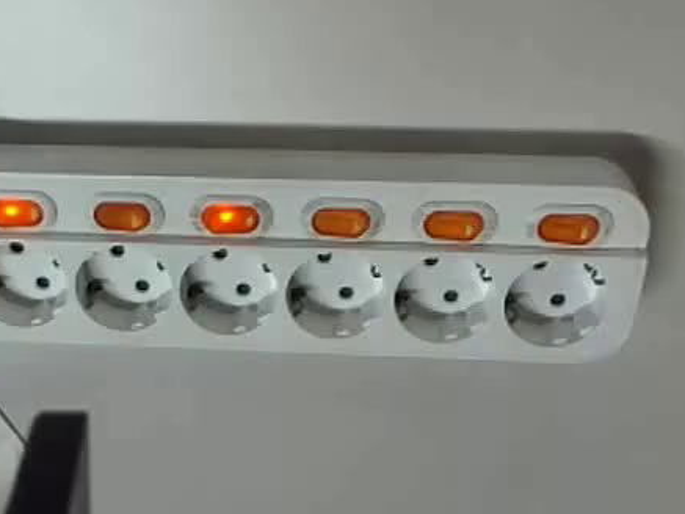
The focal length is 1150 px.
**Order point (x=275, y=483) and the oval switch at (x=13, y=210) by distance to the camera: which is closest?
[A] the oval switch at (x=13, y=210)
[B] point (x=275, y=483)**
A

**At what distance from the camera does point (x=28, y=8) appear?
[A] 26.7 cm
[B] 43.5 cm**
B

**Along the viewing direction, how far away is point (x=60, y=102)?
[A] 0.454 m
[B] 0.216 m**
A

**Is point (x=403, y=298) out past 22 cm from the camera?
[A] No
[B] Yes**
B

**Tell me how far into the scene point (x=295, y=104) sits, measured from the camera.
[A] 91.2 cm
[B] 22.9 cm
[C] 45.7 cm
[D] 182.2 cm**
C

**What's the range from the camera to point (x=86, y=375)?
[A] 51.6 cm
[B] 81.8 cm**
A

